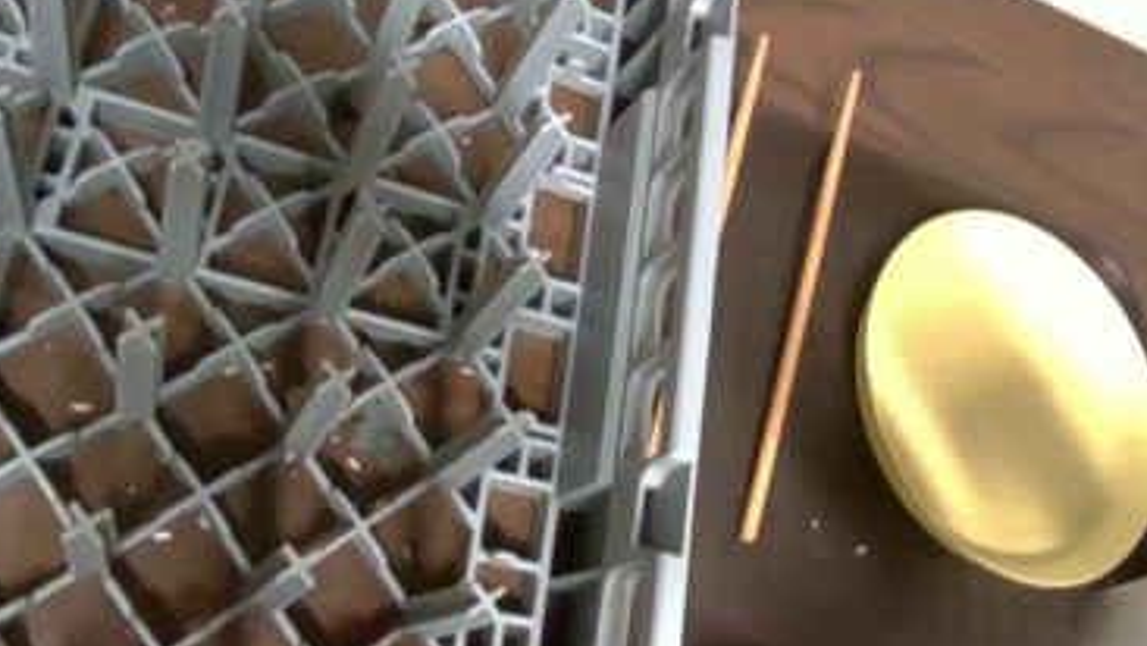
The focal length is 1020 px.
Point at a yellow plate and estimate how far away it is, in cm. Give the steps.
Position in the image: (1007, 390)
Edges: (881, 270), (1142, 531)
Apparent span = sqrt((1142 - 881)^2 + (531 - 270)^2) = 369 px
Real span: about 18.2 cm
Distance = focal length * real span / apparent span = 1020 * 18.2 / 369 = 50.3 cm
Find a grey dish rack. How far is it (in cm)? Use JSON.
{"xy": [136, 186], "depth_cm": 35.2}
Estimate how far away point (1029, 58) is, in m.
0.583
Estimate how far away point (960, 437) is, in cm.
48.0
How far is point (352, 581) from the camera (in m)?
0.352
